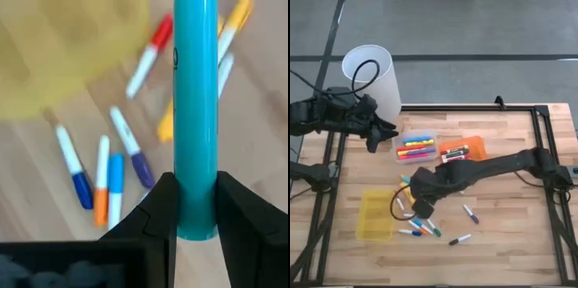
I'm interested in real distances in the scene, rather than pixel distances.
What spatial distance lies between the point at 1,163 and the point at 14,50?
12.2 cm

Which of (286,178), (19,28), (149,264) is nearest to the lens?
(149,264)

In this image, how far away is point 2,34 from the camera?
0.300m

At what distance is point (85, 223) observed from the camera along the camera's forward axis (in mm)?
272

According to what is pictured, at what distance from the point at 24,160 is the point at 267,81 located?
25.9 cm

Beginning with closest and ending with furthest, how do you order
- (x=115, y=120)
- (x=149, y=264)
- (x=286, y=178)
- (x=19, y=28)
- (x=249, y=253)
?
(x=149, y=264)
(x=249, y=253)
(x=286, y=178)
(x=115, y=120)
(x=19, y=28)

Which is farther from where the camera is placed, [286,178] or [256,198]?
[286,178]

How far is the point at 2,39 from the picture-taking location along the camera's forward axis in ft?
0.984

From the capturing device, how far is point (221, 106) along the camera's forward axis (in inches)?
9.45

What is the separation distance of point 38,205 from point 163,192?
23.7 centimetres

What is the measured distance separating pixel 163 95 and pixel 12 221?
0.207m

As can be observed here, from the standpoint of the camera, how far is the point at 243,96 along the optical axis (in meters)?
0.235

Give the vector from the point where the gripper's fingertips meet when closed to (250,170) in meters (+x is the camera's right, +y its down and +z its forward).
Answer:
(0.076, 0.007, 0.125)

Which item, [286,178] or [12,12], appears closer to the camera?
[286,178]

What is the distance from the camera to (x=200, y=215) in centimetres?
9.3

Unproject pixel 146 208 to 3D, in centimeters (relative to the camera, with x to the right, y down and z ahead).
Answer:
(0.1, 1.8, 7.3)

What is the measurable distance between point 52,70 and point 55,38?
0.033 metres

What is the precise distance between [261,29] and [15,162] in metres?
0.284

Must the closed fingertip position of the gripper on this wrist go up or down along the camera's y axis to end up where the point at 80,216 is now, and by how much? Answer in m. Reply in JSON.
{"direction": "down", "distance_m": 0.056}

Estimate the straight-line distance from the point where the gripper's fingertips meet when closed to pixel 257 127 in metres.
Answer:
0.153

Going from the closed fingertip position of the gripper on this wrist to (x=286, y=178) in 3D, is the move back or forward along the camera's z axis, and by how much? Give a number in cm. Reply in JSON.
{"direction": "forward", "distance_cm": 11.7}

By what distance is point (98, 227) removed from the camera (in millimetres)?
268

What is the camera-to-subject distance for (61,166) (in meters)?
0.280

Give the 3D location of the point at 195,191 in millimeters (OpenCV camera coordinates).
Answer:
(19, 17, 92)

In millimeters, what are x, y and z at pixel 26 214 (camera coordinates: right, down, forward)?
(-121, 74, 288)

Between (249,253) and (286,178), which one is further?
(286,178)

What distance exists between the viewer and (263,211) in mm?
68
